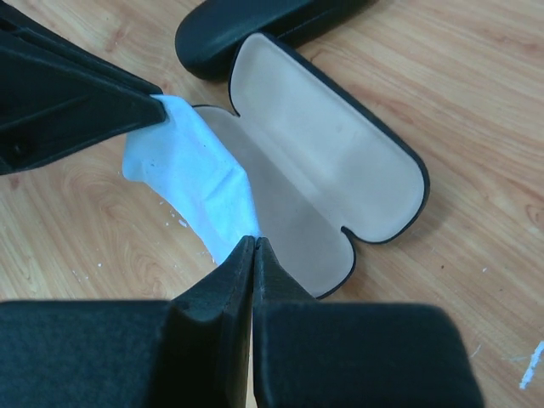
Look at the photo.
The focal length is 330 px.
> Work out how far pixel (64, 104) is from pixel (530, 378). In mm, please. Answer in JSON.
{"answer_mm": 262}
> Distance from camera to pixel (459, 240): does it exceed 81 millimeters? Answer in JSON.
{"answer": true}
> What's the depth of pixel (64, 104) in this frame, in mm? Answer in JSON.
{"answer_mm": 157}
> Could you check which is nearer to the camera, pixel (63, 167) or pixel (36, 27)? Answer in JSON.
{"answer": "pixel (36, 27)"}
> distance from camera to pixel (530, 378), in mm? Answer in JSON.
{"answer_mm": 160}
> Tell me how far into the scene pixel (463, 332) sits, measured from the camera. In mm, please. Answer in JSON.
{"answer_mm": 173}
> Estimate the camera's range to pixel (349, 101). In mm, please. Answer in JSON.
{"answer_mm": 178}
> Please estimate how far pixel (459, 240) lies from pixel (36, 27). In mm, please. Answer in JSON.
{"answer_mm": 240}
